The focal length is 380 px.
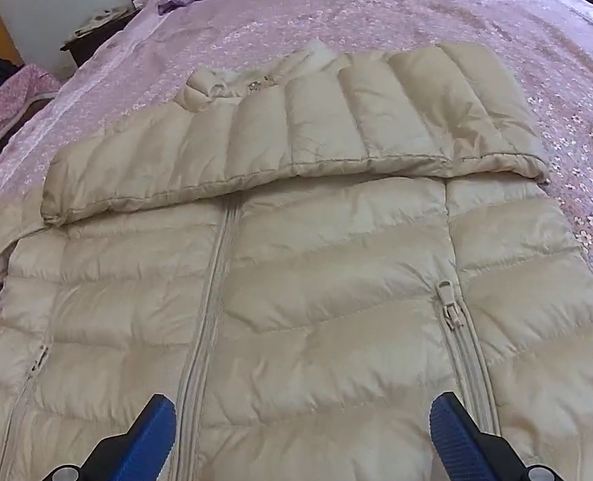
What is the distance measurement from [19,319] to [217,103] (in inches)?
9.98

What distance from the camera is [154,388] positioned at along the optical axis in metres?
0.16

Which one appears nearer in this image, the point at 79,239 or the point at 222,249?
the point at 222,249

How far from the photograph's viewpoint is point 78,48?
141.4cm

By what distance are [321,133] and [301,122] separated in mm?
22

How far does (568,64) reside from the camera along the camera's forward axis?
0.37 meters

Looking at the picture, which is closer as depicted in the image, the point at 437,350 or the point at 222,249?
the point at 437,350

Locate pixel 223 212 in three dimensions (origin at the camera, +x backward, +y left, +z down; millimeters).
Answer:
(-244, 47, -19)

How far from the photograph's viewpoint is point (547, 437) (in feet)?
0.36

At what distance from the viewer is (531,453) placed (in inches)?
4.20

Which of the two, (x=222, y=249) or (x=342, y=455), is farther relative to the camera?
(x=222, y=249)

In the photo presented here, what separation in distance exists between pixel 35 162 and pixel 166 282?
17.22 inches

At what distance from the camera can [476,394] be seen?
0.13 m

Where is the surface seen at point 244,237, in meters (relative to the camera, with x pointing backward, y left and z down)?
(-0.222, 0.030, -0.002)

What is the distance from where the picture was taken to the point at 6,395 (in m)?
0.17

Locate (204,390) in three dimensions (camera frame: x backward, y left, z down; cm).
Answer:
(-15.3, 4.1, 6.5)

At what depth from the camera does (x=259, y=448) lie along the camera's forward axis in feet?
0.42

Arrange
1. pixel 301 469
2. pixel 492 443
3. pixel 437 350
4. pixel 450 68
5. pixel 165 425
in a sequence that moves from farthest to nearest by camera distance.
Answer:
pixel 450 68 → pixel 437 350 → pixel 301 469 → pixel 165 425 → pixel 492 443

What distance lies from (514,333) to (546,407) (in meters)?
0.04

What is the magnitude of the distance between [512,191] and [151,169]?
0.823 ft

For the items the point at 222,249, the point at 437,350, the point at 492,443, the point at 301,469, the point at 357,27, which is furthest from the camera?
the point at 357,27

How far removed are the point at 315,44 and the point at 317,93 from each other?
13.0cm

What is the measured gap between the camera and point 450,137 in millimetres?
229
